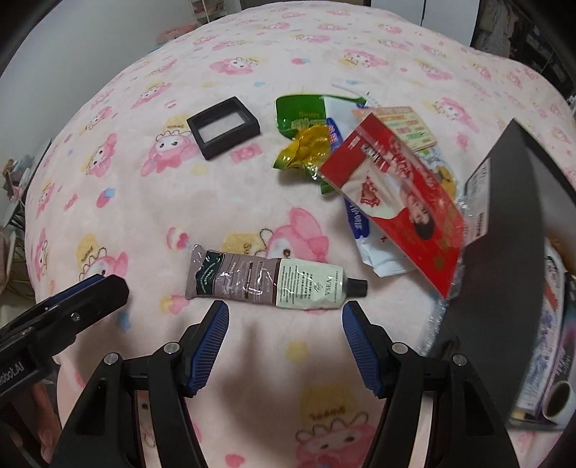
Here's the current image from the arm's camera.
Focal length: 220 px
Prompt: To be placed on the squeezed cream tube, does the red packet have to go down or up in the frame?
Response: down

Prompt: Which lateral direction should the red packet be displaced in so that it is horizontally centred in the frame, the camera remaining stationary?
Response: left

Prompt: Destination is the small black square case at pixel (223, 127). Moving the red packet there: closer to the camera or farther from the camera?
Response: farther

Prompt: To reach the small black square case at pixel (223, 127), which way would the red packet need to slide across the image, right or left?
Response: left

